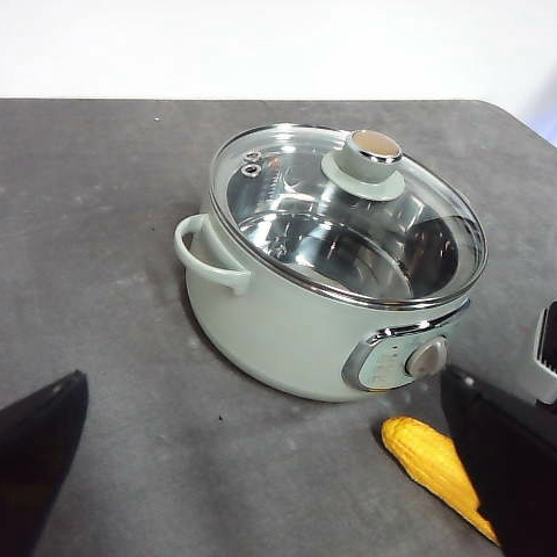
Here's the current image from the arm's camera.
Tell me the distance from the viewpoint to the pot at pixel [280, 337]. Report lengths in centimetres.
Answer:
Estimated at 39.3 cm.
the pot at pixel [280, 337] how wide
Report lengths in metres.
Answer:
About 0.204 m across.
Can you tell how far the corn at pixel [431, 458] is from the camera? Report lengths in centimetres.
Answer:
Somewhere near 39.9 cm.
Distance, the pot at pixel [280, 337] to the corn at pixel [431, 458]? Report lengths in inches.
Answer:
Estimated: 5.8 in.
